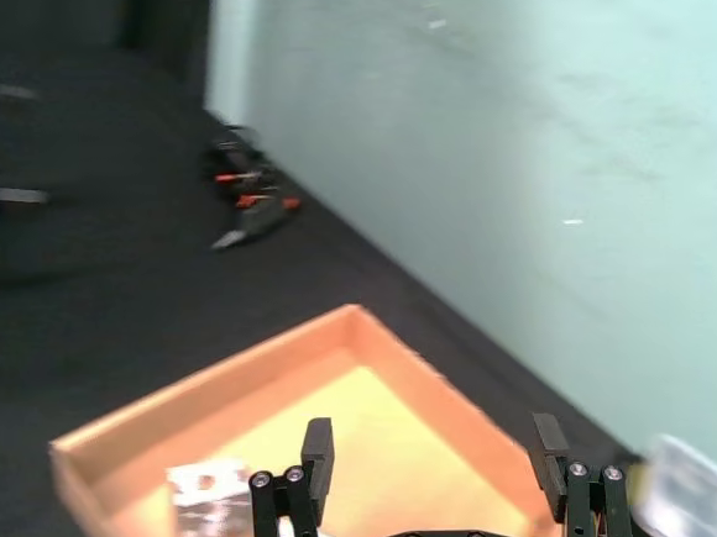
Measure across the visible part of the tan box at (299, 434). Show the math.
True span ≈ 24.2 cm
Opposite edges: (51, 451), (490, 422)
Apparent span = √((490 - 51)² + (451 - 422)²) = 440 px
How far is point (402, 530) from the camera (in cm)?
28.2
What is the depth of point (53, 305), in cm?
32.1
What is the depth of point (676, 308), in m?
0.60
